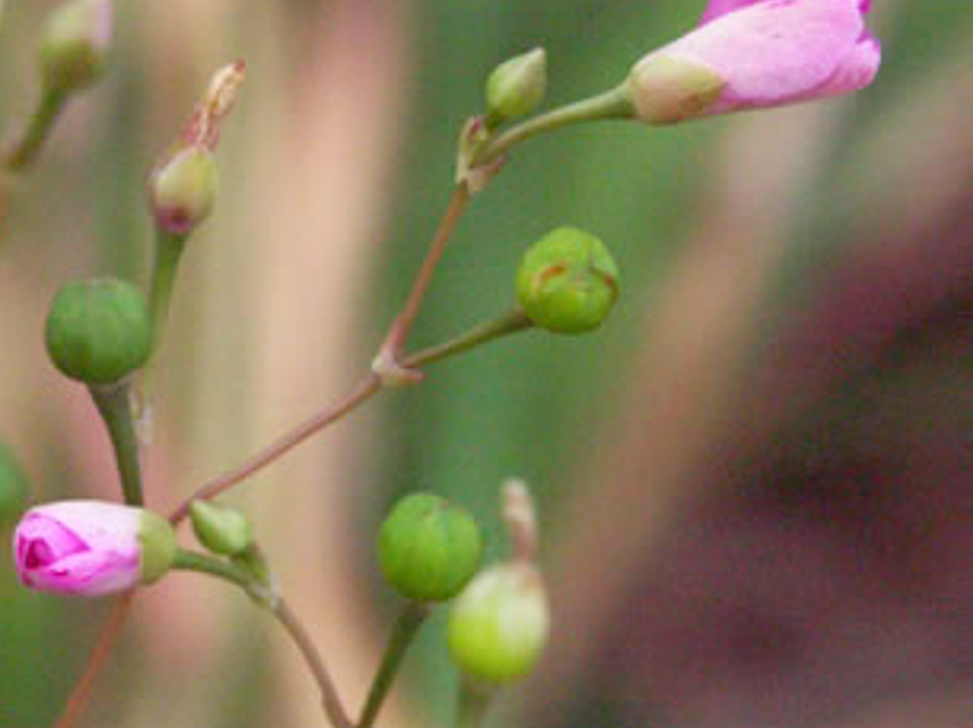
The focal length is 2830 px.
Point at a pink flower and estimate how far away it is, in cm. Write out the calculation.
Pixel: (761, 46)
Opposite edges: (627, 90), (866, 11)
Size in pixels = √((866 − 627)² + (90 − 11)²) = 252 px
Real size ≈ 1.1 cm
Depth = focal length × real size ÷ size in pixels = 2830 × 1.1 ÷ 252 = 12.4 cm
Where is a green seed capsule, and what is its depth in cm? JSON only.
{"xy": [500, 624], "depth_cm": 11.8}
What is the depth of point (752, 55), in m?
0.12
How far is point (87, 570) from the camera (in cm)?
11.4
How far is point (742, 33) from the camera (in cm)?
11.8
